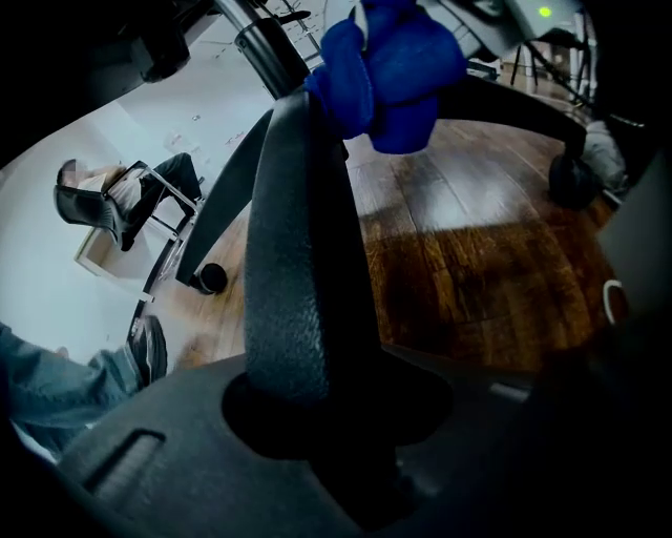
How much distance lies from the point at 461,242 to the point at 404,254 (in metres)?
0.06

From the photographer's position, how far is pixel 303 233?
0.07 metres

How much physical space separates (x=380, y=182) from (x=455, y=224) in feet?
0.43

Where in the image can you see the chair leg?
(298, 263)

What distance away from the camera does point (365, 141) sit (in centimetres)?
32.3

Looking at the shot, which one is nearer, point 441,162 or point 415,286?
point 415,286

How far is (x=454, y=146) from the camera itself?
0.20 metres

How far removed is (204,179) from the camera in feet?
7.30

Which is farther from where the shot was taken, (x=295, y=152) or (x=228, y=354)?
(x=228, y=354)

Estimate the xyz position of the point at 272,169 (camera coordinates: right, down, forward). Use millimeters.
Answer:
(-40, -61, 89)

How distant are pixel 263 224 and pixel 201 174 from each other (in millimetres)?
3649

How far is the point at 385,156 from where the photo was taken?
0.838 ft

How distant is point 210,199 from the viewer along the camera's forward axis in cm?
20.5

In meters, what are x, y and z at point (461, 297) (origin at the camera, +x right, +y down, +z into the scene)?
(0.107, 0.028, 0.112)

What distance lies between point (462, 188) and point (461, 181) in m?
0.02

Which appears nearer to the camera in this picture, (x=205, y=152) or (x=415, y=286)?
(x=415, y=286)

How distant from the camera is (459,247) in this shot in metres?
0.13

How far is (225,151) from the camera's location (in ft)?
6.93
